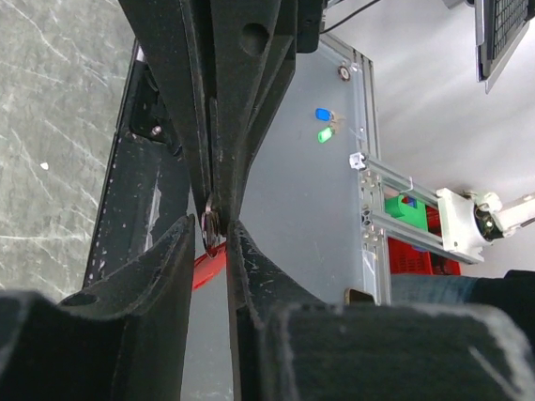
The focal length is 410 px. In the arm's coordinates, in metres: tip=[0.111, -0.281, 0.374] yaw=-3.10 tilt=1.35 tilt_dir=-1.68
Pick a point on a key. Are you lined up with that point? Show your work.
Key: at (211, 223)
Spot straight below the gripper: (210, 225)
Gap right in the picture ≈ 0.001 m
Gap up in the picture ≈ 0.001 m
Picture right, in the arm's axes = (cos(yaw), sin(yaw)) = (cos(-3.10), sin(-3.10)) = (-0.999, -0.042)
Picture up, in the arm's axes = (-sin(yaw), cos(yaw)) = (0.042, -0.999)
Move = gap right * picture right + gap up * picture up = 0.001 * (-0.999, -0.042) + 0.001 * (0.042, -0.999) = (-0.001, -0.001) m
New position = tip + move = (0.111, -0.281) + (-0.001, -0.001) = (0.110, -0.282) m
Length of the move = sqrt((-0.001)^2 + (-0.001)^2) = 0.001 m
Lined up (within 0.02 m)? 0.001 < 0.02, so yes
